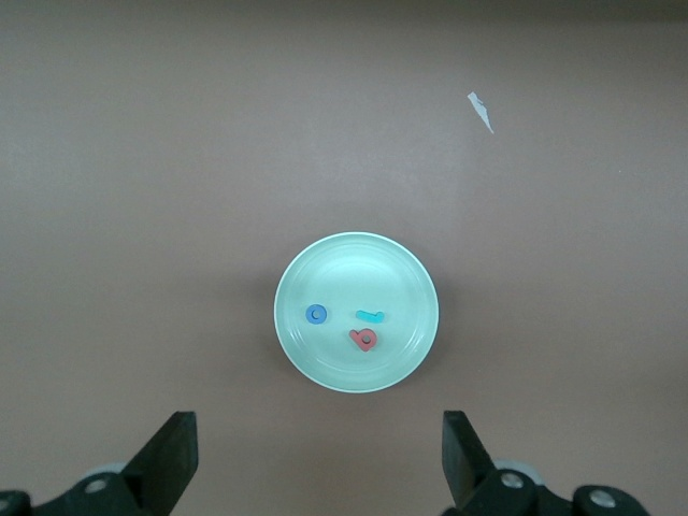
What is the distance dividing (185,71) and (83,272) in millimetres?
287

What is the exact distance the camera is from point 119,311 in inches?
21.26

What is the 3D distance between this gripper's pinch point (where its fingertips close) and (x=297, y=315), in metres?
0.36

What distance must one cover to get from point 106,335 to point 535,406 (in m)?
0.56

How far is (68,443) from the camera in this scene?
563 mm

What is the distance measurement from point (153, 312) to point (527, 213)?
19.21 inches

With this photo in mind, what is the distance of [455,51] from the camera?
0.49 metres

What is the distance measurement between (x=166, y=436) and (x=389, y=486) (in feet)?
1.64

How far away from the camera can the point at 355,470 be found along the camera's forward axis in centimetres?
55.0

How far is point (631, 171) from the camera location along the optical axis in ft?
1.62

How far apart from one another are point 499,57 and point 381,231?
0.809 feet

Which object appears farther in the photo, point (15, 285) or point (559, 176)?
point (15, 285)

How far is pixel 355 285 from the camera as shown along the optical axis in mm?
519

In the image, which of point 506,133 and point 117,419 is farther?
point 117,419

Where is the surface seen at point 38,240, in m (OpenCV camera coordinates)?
(-0.400, -0.029, 0.534)

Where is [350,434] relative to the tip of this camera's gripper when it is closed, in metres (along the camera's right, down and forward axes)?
(0.015, 0.164, 0.381)

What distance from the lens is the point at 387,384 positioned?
0.51 meters

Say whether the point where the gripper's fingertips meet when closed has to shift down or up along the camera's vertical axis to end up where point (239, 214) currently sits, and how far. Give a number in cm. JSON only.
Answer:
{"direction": "up", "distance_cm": 12.2}

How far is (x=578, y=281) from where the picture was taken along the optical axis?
51.1cm

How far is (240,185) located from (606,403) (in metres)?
0.54

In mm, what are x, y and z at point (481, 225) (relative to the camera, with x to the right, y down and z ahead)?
(163, -46, 509)

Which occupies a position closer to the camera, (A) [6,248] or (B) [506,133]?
(B) [506,133]

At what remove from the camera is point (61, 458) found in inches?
22.29

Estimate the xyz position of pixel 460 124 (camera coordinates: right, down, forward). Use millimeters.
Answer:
(135, -166, 496)

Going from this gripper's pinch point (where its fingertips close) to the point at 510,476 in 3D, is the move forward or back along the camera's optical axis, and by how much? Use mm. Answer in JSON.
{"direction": "back", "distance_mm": 60}
